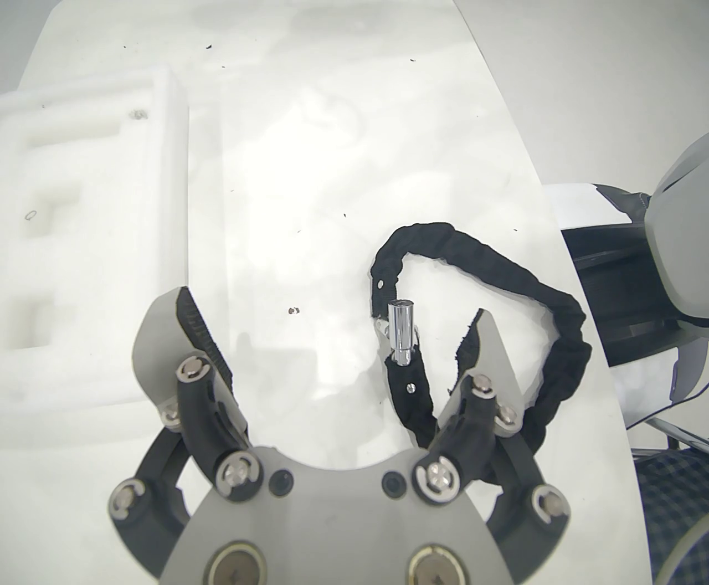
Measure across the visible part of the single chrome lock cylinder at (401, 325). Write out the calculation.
Real span: about 5.1 cm
Opposite edges: (401, 299), (401, 365)
Span in the image = 365 - 299 = 66 px
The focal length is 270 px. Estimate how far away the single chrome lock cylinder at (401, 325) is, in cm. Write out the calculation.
Distance = focal length * real span / span in the image = 270 * 5.1 / 66 = 20.9 cm
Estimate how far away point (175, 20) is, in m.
0.31
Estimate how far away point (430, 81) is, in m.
0.32
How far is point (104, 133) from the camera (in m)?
0.23
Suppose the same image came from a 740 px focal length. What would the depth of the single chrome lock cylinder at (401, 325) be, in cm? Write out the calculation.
Distance = focal length * real span / span in the image = 740 * 5.1 / 66 = 57.2 cm
